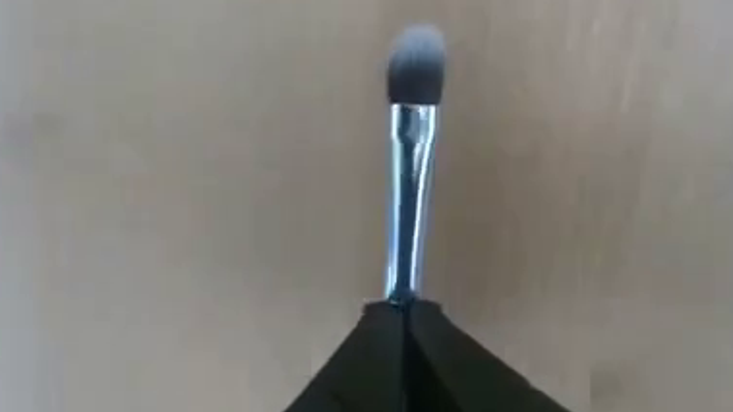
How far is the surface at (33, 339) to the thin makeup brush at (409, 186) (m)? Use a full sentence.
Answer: The vector from the surface at (33, 339) to the thin makeup brush at (409, 186) has a length of 0.086 m.
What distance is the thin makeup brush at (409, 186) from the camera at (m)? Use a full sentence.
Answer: The camera depth at the thin makeup brush at (409, 186) is 0.120 m.
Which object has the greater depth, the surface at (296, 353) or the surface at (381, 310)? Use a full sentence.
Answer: Looking at the surface at (296, 353) and the surface at (381, 310), the one further back is the surface at (296, 353).
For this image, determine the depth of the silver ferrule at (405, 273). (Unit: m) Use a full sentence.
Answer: The distance between the camera and the silver ferrule at (405, 273) comes out to 0.123 m.
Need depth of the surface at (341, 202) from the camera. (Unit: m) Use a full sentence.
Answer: The camera sees the surface at (341, 202) at a depth of 0.122 m.
